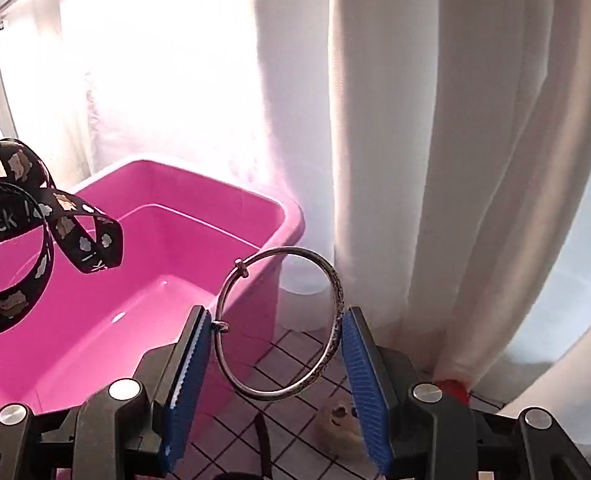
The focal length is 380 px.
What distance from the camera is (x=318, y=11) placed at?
0.859 feet

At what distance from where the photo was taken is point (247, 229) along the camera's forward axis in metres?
0.43

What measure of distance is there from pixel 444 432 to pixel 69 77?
2.412 ft

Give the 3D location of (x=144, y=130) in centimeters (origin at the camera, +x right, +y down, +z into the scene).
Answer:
(-20.3, -14.8, 47.4)

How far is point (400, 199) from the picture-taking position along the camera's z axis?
1.057 ft

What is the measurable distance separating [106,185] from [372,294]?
0.33 m

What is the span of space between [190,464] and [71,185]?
57.0cm

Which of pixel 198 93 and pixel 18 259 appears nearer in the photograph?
pixel 18 259

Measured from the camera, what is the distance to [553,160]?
8.68 inches

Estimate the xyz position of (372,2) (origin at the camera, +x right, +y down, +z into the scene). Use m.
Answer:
(0.056, -0.165, 0.226)

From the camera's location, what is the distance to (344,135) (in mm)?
298

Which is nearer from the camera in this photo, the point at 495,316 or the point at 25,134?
the point at 495,316

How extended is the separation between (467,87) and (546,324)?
258 mm

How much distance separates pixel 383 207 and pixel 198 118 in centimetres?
26.9

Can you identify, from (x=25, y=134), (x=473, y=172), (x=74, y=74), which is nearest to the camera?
(x=473, y=172)

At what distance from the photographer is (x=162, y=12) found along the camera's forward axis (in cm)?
36.5

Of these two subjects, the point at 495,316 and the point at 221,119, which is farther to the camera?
the point at 221,119

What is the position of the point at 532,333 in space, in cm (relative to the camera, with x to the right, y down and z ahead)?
(25.6, 10.1, 34.7)

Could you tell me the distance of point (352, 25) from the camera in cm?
24.0

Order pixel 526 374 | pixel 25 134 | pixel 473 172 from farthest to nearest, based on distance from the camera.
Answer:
1. pixel 25 134
2. pixel 526 374
3. pixel 473 172

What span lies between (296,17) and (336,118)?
9.1 cm

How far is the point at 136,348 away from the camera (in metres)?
0.42

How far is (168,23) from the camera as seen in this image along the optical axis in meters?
0.38
